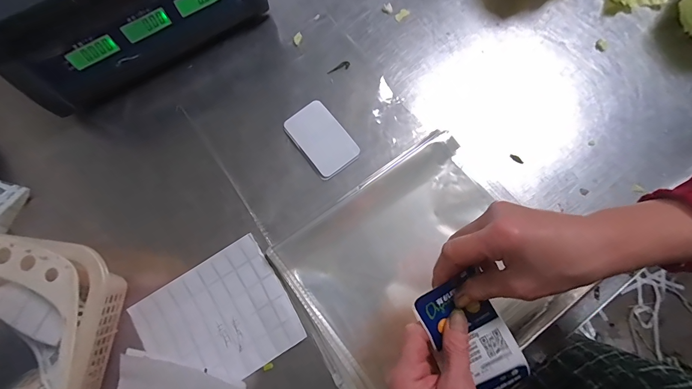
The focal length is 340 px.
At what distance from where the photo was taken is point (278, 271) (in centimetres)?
40.2

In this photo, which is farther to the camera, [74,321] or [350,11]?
[350,11]

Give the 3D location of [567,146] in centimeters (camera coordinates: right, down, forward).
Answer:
(28.3, -6.2, 43.7)

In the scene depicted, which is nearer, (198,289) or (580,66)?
(198,289)

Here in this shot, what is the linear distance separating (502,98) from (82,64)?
538 millimetres

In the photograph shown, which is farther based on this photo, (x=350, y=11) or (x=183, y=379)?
(x=350, y=11)

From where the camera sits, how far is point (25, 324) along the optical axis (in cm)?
34.0

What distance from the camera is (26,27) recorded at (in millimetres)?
362

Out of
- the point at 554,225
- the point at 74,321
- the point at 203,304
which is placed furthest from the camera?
the point at 203,304

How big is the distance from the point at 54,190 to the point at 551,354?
768 mm

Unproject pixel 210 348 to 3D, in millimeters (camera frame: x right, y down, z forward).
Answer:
(-155, 176, 391)

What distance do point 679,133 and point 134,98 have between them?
0.727 metres

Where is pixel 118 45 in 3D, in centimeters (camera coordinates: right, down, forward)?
(-28.1, -18.4, 42.2)

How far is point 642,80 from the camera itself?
456 millimetres

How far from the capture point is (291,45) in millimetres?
487

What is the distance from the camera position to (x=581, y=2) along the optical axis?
488 mm

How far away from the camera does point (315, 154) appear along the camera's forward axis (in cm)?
44.3

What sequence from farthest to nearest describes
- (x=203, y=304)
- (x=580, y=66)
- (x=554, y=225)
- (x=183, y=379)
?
(x=580, y=66) → (x=203, y=304) → (x=183, y=379) → (x=554, y=225)

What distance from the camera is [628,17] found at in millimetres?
479

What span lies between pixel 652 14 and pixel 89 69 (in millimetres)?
757

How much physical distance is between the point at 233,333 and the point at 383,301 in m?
0.178

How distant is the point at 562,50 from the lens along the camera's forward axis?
473 millimetres

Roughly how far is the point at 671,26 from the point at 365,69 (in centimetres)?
42.8
